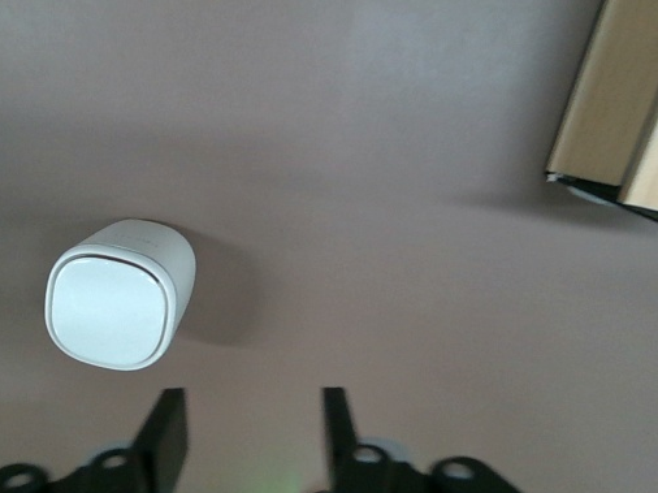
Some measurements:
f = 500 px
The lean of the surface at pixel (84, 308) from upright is 89 deg.
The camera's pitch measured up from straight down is 19 deg.
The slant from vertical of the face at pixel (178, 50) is 90 deg.
